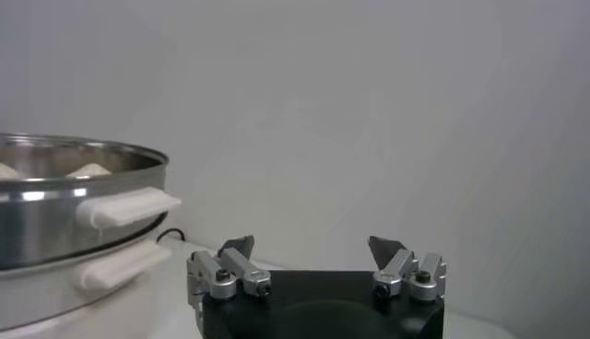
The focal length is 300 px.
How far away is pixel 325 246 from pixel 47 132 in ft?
2.377

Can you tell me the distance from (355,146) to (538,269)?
0.334 metres

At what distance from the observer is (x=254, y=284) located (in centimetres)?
14.3

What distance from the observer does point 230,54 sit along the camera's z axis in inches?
22.94

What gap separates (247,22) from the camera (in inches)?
22.17

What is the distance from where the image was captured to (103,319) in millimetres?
304

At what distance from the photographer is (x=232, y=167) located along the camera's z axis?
1.978ft

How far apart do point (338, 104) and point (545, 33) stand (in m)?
0.297

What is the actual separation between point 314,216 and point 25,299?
40.2cm

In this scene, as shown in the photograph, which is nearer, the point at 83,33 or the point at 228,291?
the point at 228,291

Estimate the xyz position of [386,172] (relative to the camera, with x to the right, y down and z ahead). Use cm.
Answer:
(14.7, 0.3, 50.4)

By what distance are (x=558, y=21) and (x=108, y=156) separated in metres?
0.669

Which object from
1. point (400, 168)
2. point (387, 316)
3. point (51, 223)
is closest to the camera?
point (387, 316)

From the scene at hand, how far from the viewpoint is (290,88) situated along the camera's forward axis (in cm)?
55.2

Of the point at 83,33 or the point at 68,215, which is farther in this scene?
the point at 83,33

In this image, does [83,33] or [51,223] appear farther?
[83,33]

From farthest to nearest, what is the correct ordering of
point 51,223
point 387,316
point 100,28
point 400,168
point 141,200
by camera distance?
point 100,28
point 400,168
point 141,200
point 51,223
point 387,316

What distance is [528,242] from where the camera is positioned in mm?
450

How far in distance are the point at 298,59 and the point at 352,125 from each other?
0.512ft

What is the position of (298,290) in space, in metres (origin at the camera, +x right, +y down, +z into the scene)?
(0.000, 0.060, 0.150)

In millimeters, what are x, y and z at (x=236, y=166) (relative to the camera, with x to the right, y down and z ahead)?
(-123, -9, 600)

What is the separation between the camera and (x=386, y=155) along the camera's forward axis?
1.640 ft

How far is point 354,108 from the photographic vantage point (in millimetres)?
507
